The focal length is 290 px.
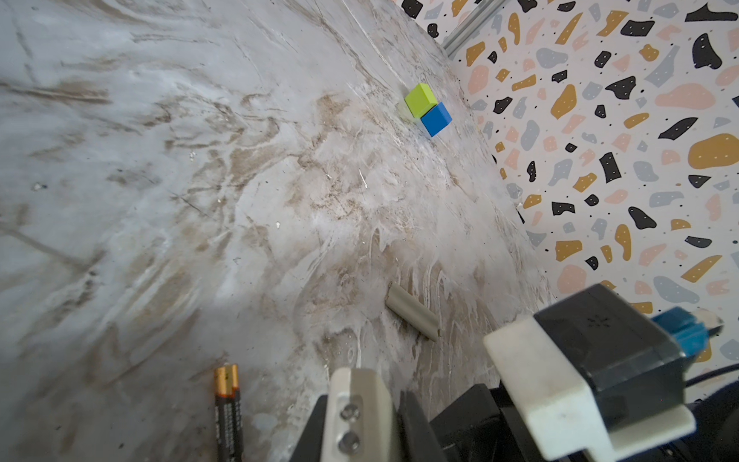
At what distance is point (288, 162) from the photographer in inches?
8.41

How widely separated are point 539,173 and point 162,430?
2.475ft

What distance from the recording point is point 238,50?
224 mm

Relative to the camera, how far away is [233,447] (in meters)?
0.113

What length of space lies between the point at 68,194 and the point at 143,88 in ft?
0.235

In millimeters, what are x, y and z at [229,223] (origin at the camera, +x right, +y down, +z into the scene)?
(-80, -4, 162)

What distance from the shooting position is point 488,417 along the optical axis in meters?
0.145

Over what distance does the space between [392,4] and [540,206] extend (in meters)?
0.501

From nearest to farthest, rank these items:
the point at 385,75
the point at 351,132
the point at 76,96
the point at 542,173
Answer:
1. the point at 76,96
2. the point at 351,132
3. the point at 385,75
4. the point at 542,173

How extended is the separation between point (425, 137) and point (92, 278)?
39.5 cm

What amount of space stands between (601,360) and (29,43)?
9.96 inches

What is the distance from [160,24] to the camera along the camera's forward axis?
18.5cm

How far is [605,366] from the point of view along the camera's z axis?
0.081 meters

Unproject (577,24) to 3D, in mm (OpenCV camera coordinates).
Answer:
(424, -392, 624)

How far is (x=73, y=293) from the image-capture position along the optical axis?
0.107 metres

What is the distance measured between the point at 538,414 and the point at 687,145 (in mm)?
706

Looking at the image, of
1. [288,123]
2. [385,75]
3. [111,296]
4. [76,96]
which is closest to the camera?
[111,296]

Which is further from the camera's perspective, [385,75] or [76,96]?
[385,75]

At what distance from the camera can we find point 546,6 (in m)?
0.655

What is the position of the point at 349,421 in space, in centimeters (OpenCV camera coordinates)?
(-0.5, 4.4, 6.8)

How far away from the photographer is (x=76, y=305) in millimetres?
106

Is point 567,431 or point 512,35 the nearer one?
point 567,431

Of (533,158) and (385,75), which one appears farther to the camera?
(533,158)
